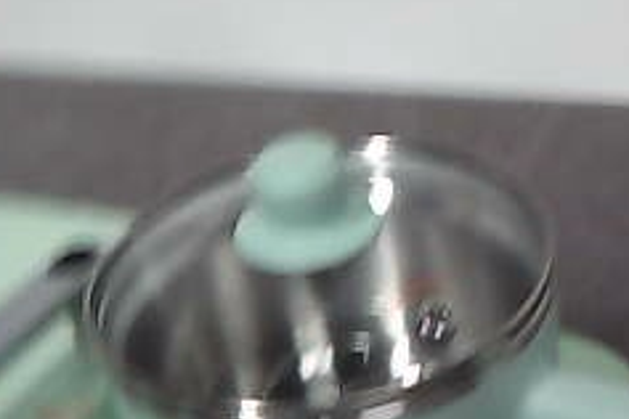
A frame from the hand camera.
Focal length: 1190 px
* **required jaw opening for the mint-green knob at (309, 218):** 1.8 inches
